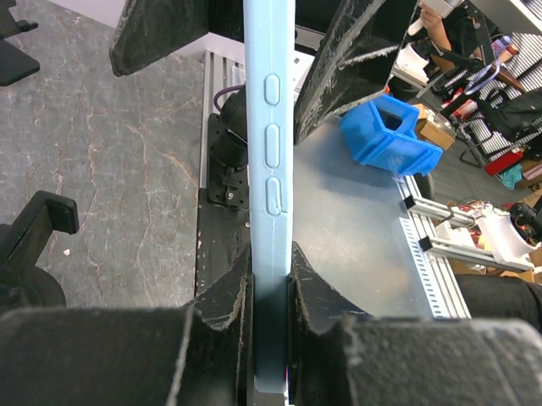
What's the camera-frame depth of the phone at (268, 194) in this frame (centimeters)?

The phone at (268, 194) sits about 9.4 centimeters away.

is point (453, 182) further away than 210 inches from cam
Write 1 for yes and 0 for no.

0

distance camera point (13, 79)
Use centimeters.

Roughly 44.8 centimeters from the viewpoint.

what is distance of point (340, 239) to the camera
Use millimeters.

Roughly 616 millimeters.

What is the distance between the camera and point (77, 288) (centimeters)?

Roughly 35.9 centimeters.

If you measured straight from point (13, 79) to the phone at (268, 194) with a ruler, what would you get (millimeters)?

Best guess: 530 millimeters.

